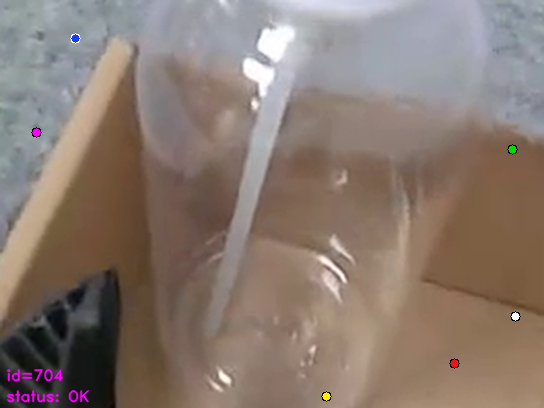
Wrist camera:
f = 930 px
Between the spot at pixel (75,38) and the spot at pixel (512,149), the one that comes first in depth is the spot at pixel (512,149).
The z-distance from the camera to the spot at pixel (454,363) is 20 centimetres.
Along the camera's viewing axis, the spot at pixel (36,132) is 21 centimetres out.
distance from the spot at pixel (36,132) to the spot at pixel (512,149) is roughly 11 centimetres
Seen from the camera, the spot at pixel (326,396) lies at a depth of 19 centimetres.
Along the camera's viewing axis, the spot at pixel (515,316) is 21 centimetres out.
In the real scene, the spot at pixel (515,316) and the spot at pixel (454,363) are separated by 2 centimetres, point to point.
